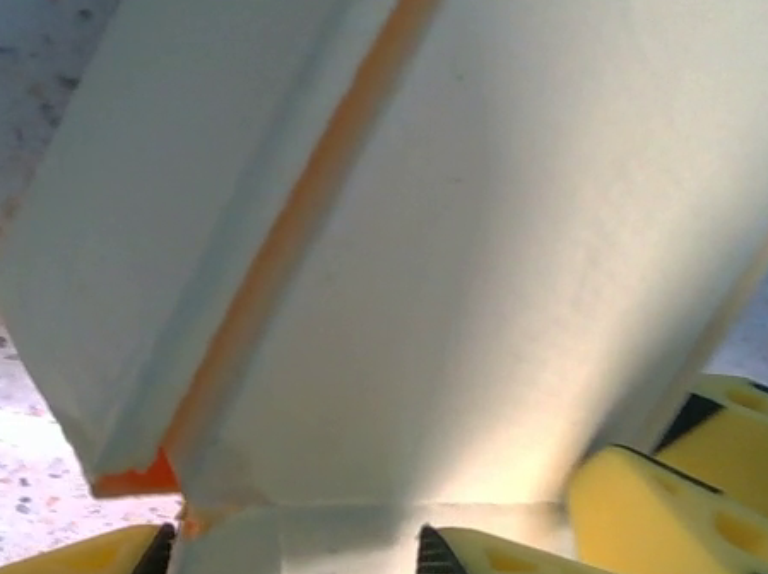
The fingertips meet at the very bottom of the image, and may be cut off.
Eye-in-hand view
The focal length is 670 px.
The box near [479, 246] relative to the end effector axis, up/down, as seen from the wrist camera?
A. up by 4 cm
B. down by 4 cm
Answer:
A
Is the box near [479, 246] right of the gripper or left of it?
A. left
B. right
Answer:
B
